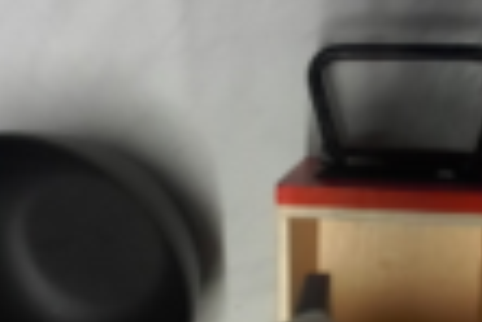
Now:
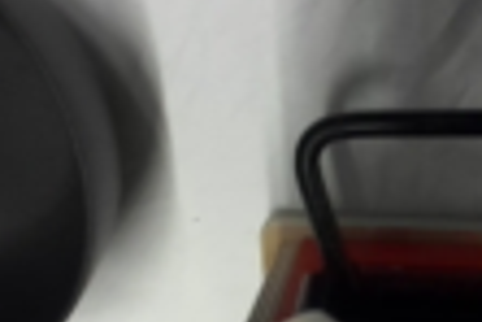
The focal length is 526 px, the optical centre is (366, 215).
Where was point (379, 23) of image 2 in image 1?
hidden
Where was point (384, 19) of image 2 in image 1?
hidden
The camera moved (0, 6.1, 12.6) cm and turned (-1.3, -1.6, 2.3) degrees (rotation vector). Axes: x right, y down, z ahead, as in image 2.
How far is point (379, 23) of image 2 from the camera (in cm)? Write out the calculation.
In image 1: hidden, so can't triangulate
Estimated depth ≈ 19.5 cm
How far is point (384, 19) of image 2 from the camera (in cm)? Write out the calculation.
In image 1: hidden, so can't triangulate
Estimated depth ≈ 19.5 cm
